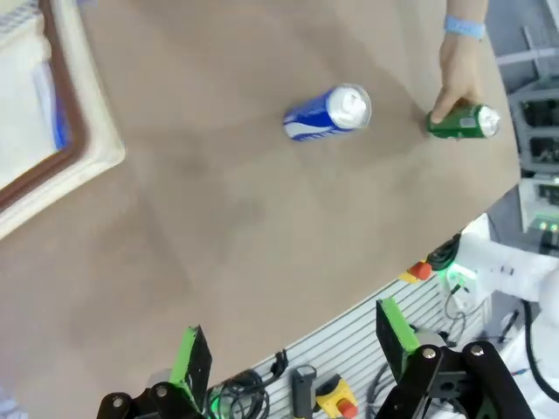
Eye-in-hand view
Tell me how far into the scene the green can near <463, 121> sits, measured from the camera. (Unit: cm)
41.9 cm
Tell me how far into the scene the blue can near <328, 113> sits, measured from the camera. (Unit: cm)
31.6 cm
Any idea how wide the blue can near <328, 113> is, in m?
0.044 m
